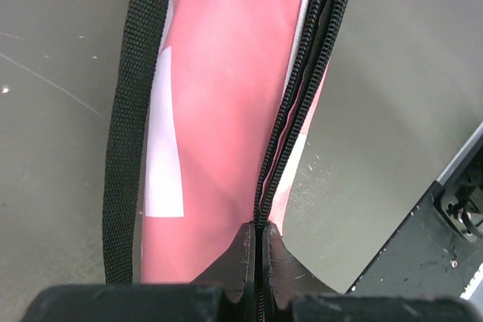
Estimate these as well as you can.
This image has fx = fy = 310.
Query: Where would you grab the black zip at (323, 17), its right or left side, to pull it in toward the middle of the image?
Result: left
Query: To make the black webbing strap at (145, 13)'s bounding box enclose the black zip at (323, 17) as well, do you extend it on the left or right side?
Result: right
